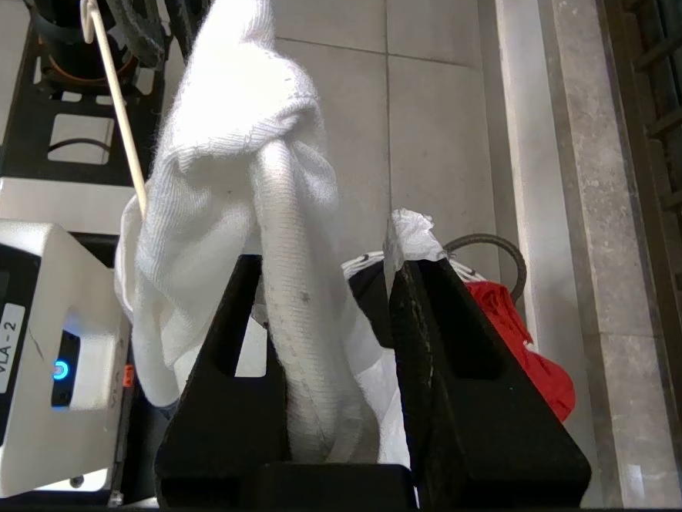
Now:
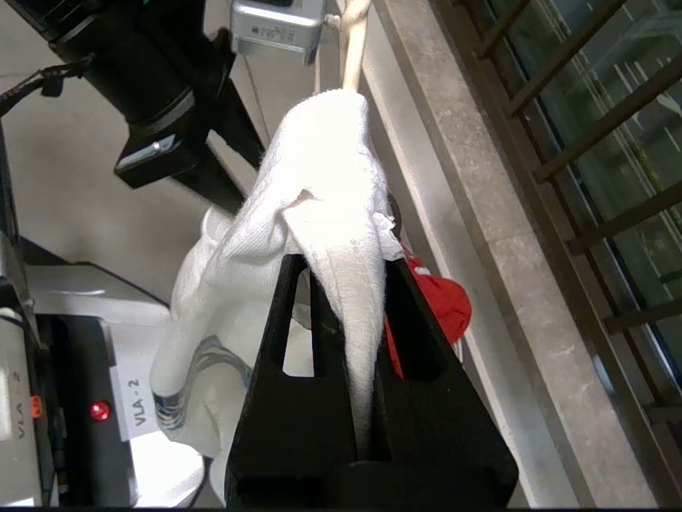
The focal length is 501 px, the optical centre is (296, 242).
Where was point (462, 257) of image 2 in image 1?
[562, 338]
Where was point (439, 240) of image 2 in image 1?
[537, 310]
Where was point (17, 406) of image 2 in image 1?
[116, 374]
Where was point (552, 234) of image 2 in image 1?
[677, 347]
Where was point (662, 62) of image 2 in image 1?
out of view
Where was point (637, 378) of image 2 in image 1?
out of view
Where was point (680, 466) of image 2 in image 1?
out of view
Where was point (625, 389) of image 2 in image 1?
out of view
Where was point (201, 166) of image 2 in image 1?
moved
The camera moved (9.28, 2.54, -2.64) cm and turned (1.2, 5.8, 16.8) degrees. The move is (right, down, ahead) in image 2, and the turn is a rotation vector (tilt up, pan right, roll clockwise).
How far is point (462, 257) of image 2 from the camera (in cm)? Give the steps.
In image 1: (562, 338)
Lens distortion: small
Corrected for the turn = (562, 338) rotated by (-1.2, -5.8, -16.8) degrees = (518, 274)
Disparity in x = 518 - 462 = 56 px
Pixels from centre = 518 - 296 = 222 px
Depth = (focal length * move right - pixels from centre * move ahead) / disparity = (501 * 9.28 - 222 * (-2.64)) / 56 = (4649.28 - (-586.08)) / 56 = 5235.36 / 56 = 93.5 cm
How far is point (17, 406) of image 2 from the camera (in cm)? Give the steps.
In image 1: (116, 374)
Lens distortion: small
Corrected for the turn = (116, 374) rotated by (-1.2, -5.8, -16.8) degrees = (106, 447)
Disparity in x = 106 - 17 = 89 px
Pixels from centre = 106 - 296 = -190 px
Depth = (focal length * move right - pixels from centre * move ahead) / disparity = (501 * 9.28 - (-190) * (-2.64)) / 89 = (4649.28 - 501.6) / 89 = 4147.68 / 89 = 46.6 cm
